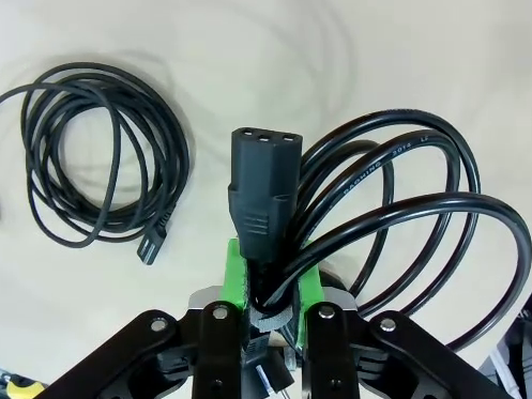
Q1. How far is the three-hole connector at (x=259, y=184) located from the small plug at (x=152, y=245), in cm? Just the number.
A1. 19.8

